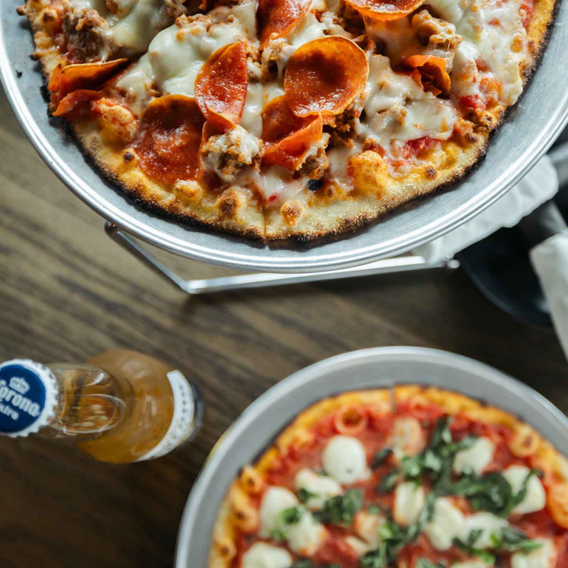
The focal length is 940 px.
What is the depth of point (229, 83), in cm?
43.4
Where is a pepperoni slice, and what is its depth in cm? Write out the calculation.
Location: (224, 86)
Edge pixels: (217, 126), (230, 44)
Size in the image = √((230 − 217)² + (126 − 44)²) = 83 px
Real size ≈ 3.9 cm
Depth = focal length × real size / size in the image = 940 × 3.9 / 83 = 44.2 cm
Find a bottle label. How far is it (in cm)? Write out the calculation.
Location: (178, 417)
Edge pixels: (164, 455), (186, 379)
Size in the image = √((186 − 164)² + (455 − 379)²) = 79 px
Real size ≈ 4.1 cm
Depth = focal length × real size / size in the image = 940 × 4.1 / 79 = 48.8 cm
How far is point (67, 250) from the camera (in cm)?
53.2
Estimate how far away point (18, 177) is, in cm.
53.7
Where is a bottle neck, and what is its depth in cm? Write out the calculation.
Location: (86, 403)
Edge pixels: (36, 434), (123, 380)
Size in the image = √((123 − 36)² + (434 − 380)²) = 102 px
Real size ≈ 4.8 cm
Depth = focal length × real size / size in the image = 940 × 4.8 / 102 = 44.2 cm
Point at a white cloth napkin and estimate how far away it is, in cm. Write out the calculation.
Location: (497, 213)
Edge pixels: (427, 260), (556, 175)
Size in the image = √((556 − 427)² + (260 − 175)²) = 154 px
Real size ≈ 8.2 cm
Depth = focal length × real size / size in the image = 940 × 8.2 / 154 = 50.1 cm
